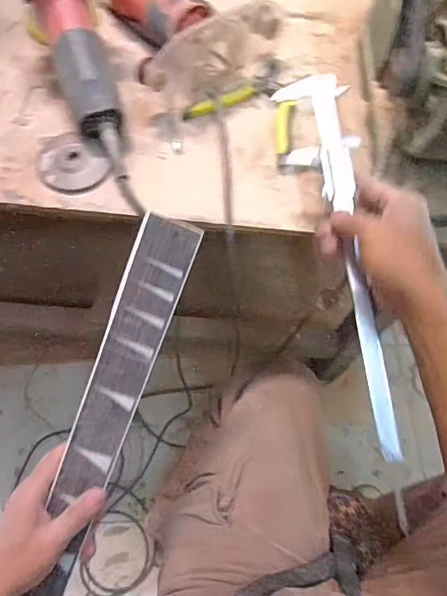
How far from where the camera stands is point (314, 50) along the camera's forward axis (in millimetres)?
647

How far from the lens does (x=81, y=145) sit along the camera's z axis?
0.55 meters

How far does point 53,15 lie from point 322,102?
32.6 cm

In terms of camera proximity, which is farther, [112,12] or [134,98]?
[112,12]

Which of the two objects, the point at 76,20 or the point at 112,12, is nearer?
the point at 76,20

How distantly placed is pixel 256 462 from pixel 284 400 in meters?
0.11

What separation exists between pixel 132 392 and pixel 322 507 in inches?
12.76

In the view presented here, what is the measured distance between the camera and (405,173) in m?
0.51

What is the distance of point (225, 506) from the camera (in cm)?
50.8

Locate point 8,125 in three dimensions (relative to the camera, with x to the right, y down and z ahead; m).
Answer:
(-0.270, -0.215, 0.565)

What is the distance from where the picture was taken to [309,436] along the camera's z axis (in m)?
0.62

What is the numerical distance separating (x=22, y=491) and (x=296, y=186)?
0.44 meters

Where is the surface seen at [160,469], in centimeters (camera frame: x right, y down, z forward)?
(-15.3, 41.5, 104.7)

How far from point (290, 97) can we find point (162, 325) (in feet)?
0.91

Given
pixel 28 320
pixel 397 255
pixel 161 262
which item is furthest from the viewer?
pixel 28 320

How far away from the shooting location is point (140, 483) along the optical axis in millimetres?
1036

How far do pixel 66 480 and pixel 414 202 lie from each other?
40.5 centimetres

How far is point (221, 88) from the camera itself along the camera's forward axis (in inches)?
23.78

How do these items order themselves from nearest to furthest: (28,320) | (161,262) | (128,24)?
(161,262) → (128,24) → (28,320)

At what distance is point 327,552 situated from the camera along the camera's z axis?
0.52 m

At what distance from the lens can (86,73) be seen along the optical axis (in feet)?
1.72

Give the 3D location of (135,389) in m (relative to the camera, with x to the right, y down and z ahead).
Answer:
(-0.087, 0.090, 0.427)

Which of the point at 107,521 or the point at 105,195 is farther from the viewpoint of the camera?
the point at 107,521
